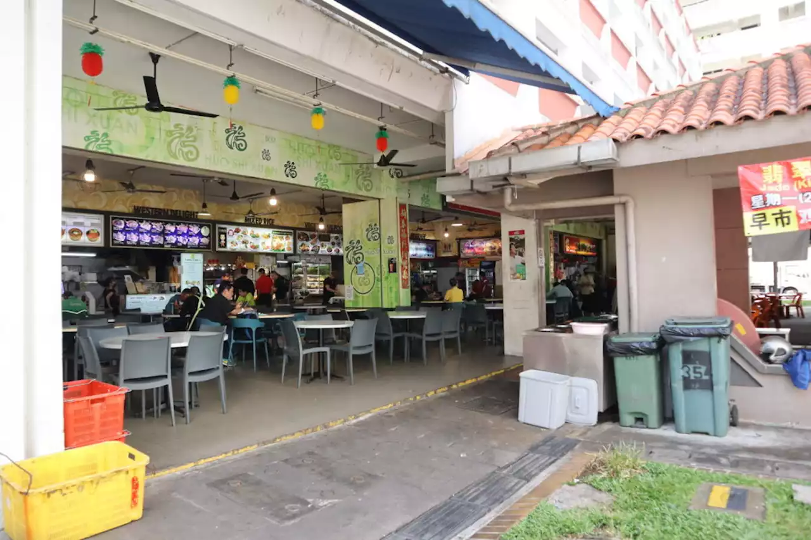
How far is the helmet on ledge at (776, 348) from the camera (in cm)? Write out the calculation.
Edge pixels: (760, 350), (792, 350)
Physical size ≈ 31.2 cm
Size in pixels = 792 − 760 = 32 px
Focal length ≈ 520 px
Distance = focal length × physical size / size in pixels = 520 × 31.2 / 32 = 507.0 cm
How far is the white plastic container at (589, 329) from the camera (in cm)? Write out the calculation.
Edge pixels: (571, 328), (609, 329)
Physical size ≈ 40.8 cm
Size in pixels = √((609 − 571)² + (329 − 328)²) = 38 px
Distance = focal length × physical size / size in pixels = 520 × 40.8 / 38 = 558.3 cm
